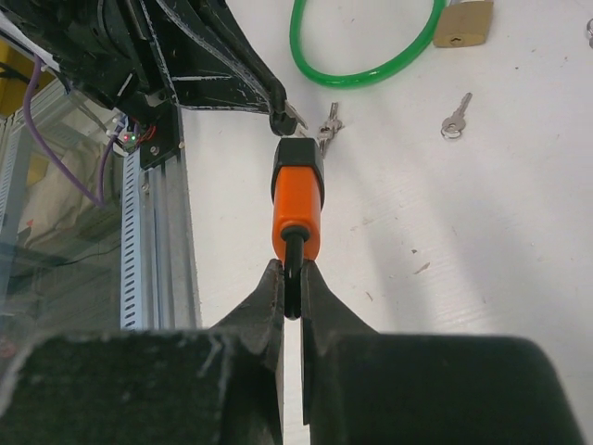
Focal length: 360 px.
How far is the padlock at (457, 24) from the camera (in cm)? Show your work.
True span ≈ 4.7 cm
Endpoints: (437, 24), (489, 24)
Span in pixels = 489 - 437 = 52 px
Distance = focal length · true span / span in pixels = 360 · 4.7 / 52 = 32.5 cm
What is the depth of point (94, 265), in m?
0.532
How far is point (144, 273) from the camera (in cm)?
45.7
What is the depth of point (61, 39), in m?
0.320
